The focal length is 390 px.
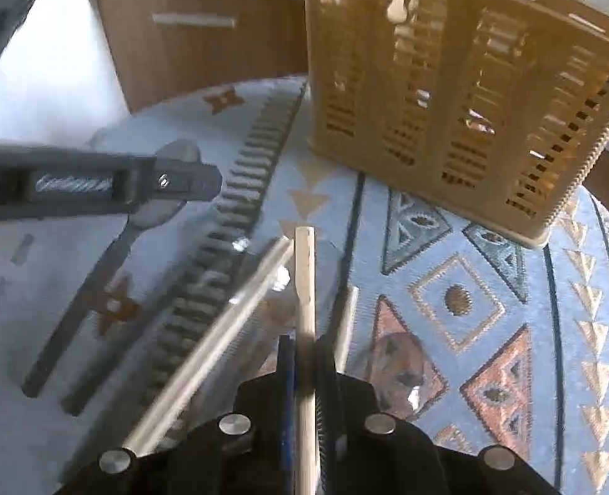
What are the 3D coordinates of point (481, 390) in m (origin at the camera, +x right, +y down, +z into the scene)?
(0.090, 0.073, 0.172)

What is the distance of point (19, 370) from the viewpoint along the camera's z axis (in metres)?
0.180

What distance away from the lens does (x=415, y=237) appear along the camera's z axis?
227 millimetres

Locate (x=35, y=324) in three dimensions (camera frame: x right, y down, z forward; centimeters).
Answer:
(-17.2, 4.8, 19.9)

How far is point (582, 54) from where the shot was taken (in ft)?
0.393

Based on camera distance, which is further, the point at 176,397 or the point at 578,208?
the point at 578,208

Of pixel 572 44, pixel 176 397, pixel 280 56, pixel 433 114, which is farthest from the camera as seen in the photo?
pixel 280 56

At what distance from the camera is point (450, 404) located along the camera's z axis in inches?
6.66

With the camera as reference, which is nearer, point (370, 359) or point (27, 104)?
point (370, 359)

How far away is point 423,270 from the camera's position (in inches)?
8.43

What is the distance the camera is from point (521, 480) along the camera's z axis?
56 mm

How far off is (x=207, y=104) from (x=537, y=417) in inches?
13.28

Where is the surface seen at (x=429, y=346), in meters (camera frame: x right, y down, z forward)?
(0.065, 0.051, 0.187)

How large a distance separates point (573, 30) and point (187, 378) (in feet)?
0.798

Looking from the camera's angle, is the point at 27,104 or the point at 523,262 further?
the point at 27,104

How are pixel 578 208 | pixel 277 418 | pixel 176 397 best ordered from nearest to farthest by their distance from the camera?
pixel 277 418
pixel 176 397
pixel 578 208

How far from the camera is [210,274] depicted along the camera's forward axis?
21.7cm

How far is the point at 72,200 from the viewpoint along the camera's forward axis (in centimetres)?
9.5

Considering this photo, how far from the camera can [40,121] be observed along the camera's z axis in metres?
0.479

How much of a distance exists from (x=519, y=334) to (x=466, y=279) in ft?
0.149

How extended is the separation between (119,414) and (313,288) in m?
0.128

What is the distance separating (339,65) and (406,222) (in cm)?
10.4

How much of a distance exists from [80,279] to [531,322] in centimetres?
27.6
